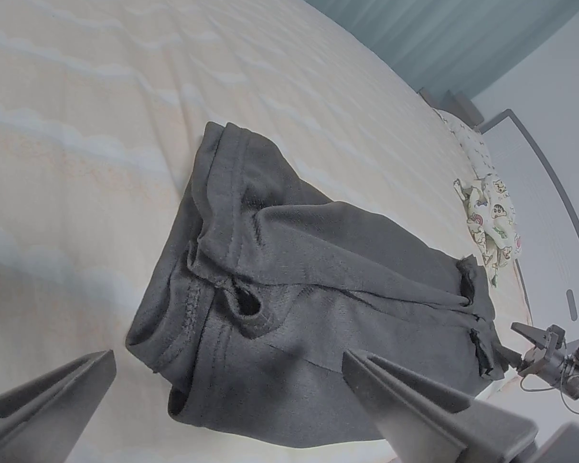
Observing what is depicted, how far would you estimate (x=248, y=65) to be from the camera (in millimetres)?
254

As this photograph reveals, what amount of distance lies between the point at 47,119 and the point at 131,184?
0.07m

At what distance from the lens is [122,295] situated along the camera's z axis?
92 mm

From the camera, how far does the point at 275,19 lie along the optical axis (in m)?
0.43

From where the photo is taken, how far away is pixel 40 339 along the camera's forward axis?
6.2cm

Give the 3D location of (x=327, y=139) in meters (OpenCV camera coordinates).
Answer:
(0.044, -0.102, 0.275)

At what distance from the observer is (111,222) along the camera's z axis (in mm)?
101

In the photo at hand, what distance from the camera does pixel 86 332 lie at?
0.08 meters

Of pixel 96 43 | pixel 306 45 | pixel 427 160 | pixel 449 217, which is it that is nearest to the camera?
pixel 96 43

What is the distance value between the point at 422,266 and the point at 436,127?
1114 mm

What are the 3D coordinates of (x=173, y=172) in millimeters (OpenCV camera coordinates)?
(-69, -36, 137)

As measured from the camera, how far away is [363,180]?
28.6 cm

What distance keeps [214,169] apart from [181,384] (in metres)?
0.11

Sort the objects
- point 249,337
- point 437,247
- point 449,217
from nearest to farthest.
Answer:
point 249,337
point 437,247
point 449,217

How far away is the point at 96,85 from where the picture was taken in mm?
125

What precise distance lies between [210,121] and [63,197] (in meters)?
0.12

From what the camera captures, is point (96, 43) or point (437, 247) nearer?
point (96, 43)

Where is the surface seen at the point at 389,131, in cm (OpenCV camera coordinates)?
(19.9, -19.0, 46.2)

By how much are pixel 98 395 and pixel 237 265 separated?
0.265ft

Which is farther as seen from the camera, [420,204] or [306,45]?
[306,45]

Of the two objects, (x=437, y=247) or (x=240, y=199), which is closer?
(x=240, y=199)

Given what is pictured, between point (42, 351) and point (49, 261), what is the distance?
4.0 cm

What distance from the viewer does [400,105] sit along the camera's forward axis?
2.306 feet
